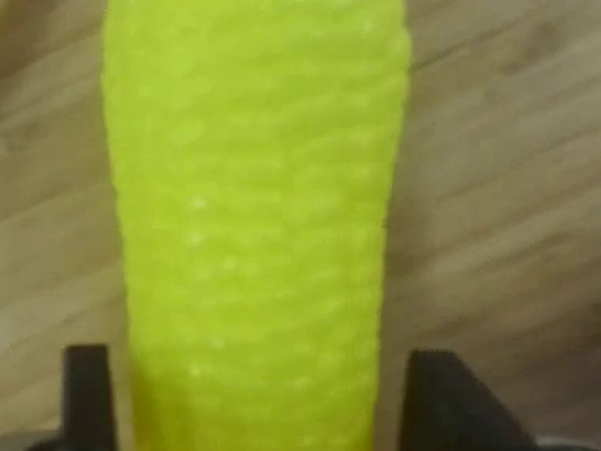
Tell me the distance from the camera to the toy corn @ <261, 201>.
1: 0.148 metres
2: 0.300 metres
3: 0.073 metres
1
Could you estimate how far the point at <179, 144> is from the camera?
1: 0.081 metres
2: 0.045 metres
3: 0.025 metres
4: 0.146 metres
4
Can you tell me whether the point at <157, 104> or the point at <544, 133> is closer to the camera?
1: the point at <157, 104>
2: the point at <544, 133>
1
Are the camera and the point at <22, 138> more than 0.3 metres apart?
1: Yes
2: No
2
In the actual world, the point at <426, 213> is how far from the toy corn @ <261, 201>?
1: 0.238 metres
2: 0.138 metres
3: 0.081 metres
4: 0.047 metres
4
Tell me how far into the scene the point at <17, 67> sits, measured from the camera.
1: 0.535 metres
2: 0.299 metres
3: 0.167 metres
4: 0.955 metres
3
